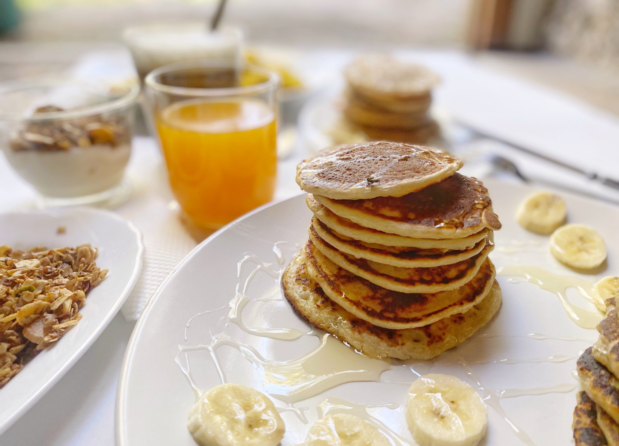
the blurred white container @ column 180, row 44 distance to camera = 48 cm.
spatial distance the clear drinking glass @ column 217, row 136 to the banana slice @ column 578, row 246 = 21 cm.
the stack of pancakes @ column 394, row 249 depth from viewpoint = 27 cm.
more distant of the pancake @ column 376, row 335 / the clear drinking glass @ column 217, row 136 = The clear drinking glass.
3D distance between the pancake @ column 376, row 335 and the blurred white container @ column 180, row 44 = 31 cm.
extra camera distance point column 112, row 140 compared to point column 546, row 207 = 7 cm.
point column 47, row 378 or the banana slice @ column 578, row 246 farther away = The banana slice @ column 578, row 246.
